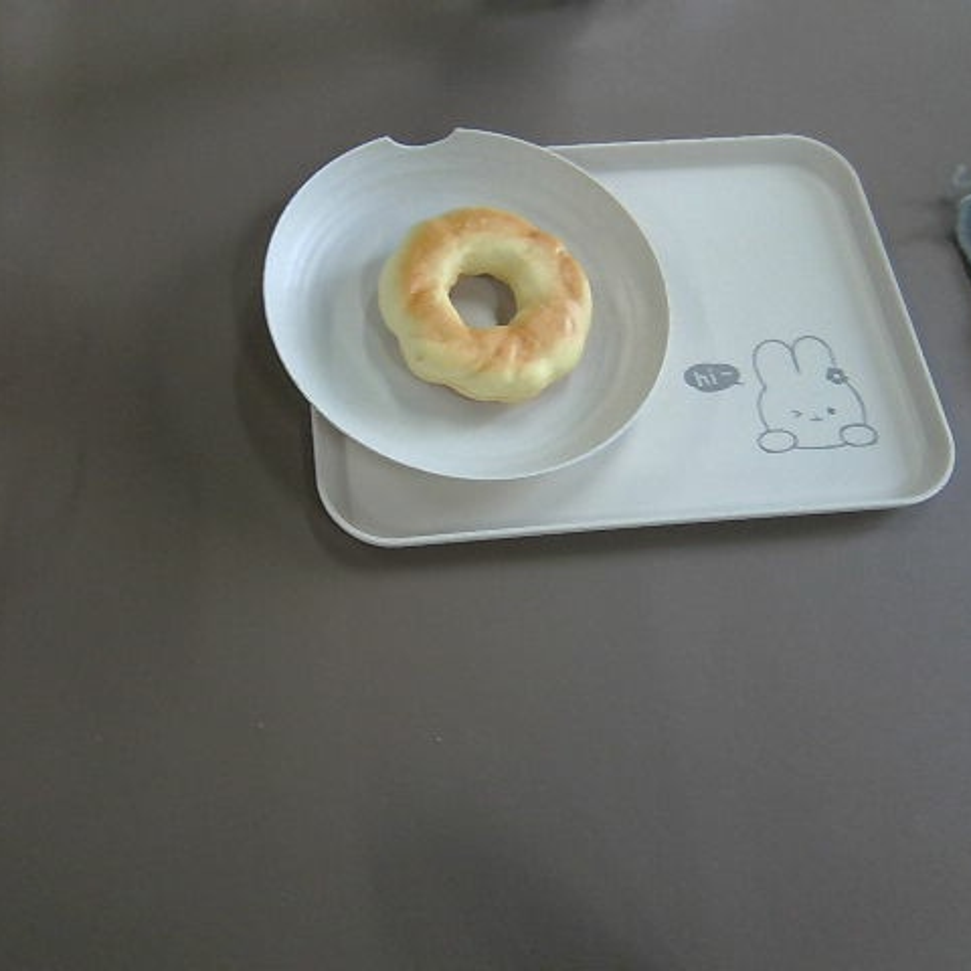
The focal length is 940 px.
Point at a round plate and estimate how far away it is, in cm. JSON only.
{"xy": [359, 207], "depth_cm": 48.7}
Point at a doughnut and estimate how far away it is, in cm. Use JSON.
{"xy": [506, 363], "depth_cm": 43.1}
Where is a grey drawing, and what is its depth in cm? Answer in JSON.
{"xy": [808, 403], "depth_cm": 46.6}
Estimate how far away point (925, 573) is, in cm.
43.5
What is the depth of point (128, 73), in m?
0.540
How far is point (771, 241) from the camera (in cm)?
50.7
